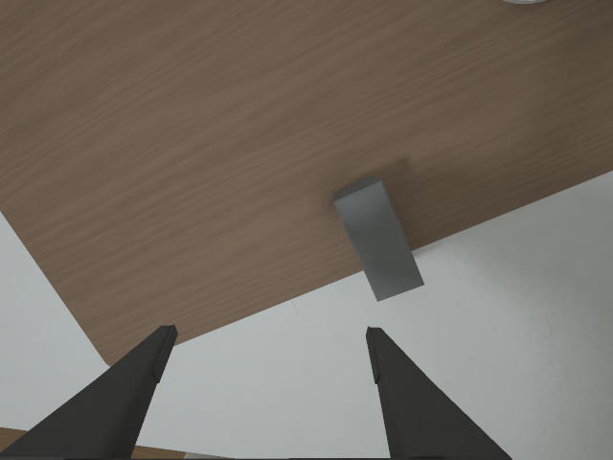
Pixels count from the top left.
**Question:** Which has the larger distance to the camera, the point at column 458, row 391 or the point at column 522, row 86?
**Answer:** The farther one is the point at column 458, row 391.

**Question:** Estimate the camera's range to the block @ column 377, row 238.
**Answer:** It's roughly 19 centimeters from the lens.

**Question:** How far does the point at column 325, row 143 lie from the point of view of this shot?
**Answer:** Looks like 23 centimeters.

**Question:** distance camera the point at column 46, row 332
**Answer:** It's 30 centimeters away.

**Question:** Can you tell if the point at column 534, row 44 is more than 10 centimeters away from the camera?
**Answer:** Yes.

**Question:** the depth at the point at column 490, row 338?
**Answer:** About 26 centimeters.

